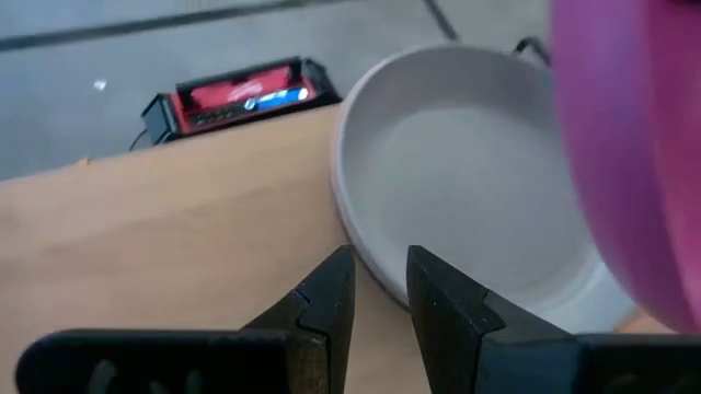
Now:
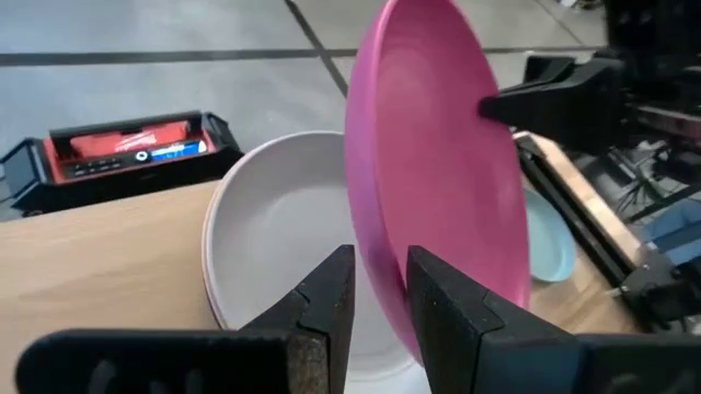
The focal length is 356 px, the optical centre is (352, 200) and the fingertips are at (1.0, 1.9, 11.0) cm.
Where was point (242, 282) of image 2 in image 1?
[371, 205]
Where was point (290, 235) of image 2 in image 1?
[413, 160]
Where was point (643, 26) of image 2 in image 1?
out of view
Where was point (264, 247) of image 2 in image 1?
[388, 172]
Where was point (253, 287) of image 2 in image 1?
[382, 210]
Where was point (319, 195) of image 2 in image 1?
[437, 116]
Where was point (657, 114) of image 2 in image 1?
out of view
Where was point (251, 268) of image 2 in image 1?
[377, 191]
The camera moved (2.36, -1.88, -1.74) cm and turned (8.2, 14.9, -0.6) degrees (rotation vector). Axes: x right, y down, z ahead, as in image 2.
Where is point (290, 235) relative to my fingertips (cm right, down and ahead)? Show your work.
Same point in image 1: (413, 160)
Lens distortion: small
Without the rotation = (413, 160) rotated by (-8.2, -14.9, 0.6) degrees = (320, 212)
Disparity in x = 320 − 290 = 30 px
Pixels from centre = 320 − 352 = -32 px
Depth = (focal length × move right − pixels from centre × move ahead) ÷ disparity = (356 × 2.36 − (-32) × (-1.74)) ÷ 30 = (840.16 − 55.68) ÷ 30 = 784.48 ÷ 30 = 26.1 cm
Right of the camera = (x − centre x) × depth ÷ focal length = (290 − 352) × 26.1 ÷ 356 = -4.5 cm
Down from the camera = (y − centre y) × depth ÷ focal length = (235 − 200) × 26.1 ÷ 356 = 2.6 cm
Offset = (right, down, depth) − fingertips = (-4.5, 2.6, 26.1) − (1.0, 1.9, 11.0) = (-5.5, 0.7, 15.1) cm
Would closing now pinch that exact spot? no
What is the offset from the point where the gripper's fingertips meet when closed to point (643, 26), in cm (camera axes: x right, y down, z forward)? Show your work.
Same point in image 1: out of view, so can't triangulate
Depth by eye ≈ 22.7 cm
Right of the camera ≈ 18.8 cm
Down from the camera ≈ -11.2 cm
Offset = (right, down, depth) − fingertips = (18.8, -11.2, 22.7) − (1.0, 1.9, 11.0) = (17.8, -13.1, 11.7) cm
Would closing now pinch that exact spot? no
